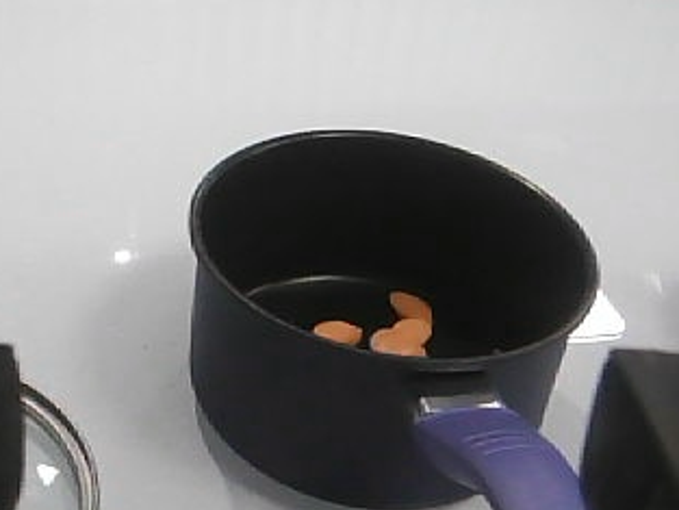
The 3D distance between the spot at pixel (363, 24) and the spot at pixel (543, 22) comes to 163 mm.
Depth-wise, the spot at pixel (3, 46) exceeds the spot at pixel (595, 415) by 617 mm.
The spot at pixel (543, 22) sits 900 mm from the camera.
Of the spot at pixel (374, 87) and the spot at pixel (562, 215), the camera is farther from the spot at pixel (374, 87).
The spot at pixel (580, 111) appears at a camera distance of 764 mm.
The real-world distance between the spot at pixel (562, 215) and the spot at pixel (595, 415) is approximately 356 mm.
In camera coordinates, the spot at pixel (363, 24) has a depth of 846 mm.
